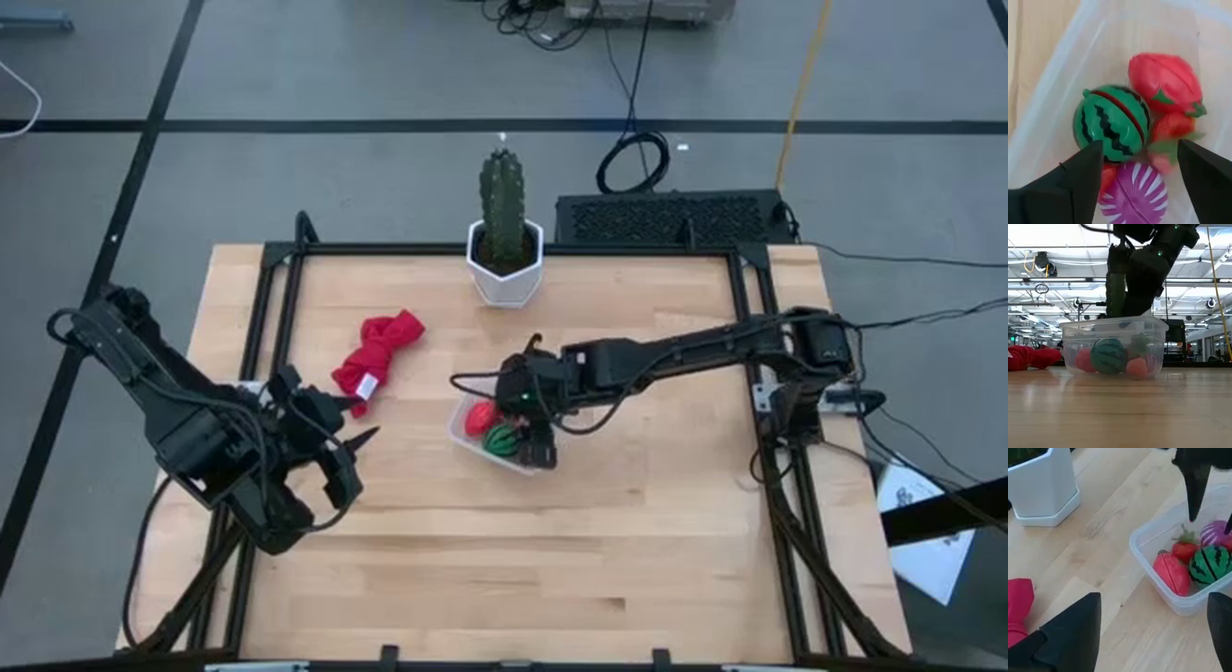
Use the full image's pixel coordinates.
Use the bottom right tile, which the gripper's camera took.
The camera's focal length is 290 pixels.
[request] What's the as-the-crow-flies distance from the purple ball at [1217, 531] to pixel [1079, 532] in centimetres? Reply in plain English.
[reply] My estimate is 22.6cm.
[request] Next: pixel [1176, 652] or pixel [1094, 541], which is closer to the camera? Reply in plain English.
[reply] Pixel [1176, 652] is closer.
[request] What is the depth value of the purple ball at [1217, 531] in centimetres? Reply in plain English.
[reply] Somewhere near 39.9cm.
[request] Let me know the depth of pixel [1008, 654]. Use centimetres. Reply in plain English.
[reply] Its depth is about 6.3cm.
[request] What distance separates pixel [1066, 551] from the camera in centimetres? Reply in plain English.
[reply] It's roughly 47.7cm from the lens.
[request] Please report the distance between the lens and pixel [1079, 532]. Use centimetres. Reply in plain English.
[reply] 49.5cm from the camera.
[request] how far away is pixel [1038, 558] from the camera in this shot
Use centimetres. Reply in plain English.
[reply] About 47.8cm from the camera.
